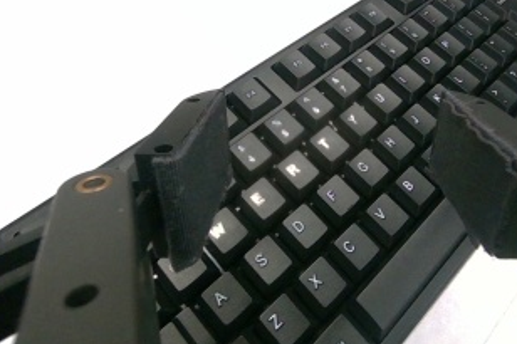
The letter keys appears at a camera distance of 0.15 metres.
